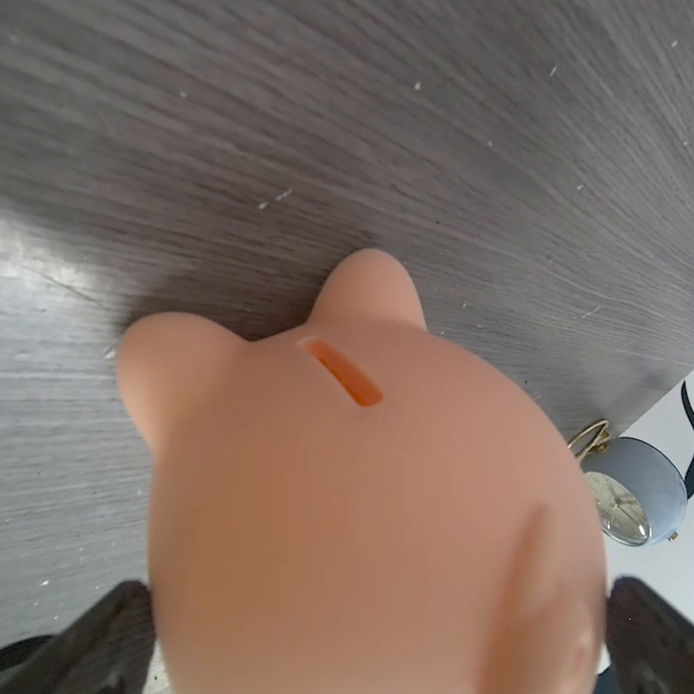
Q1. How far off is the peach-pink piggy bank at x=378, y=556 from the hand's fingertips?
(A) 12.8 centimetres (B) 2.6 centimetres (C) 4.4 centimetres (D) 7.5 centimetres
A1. B

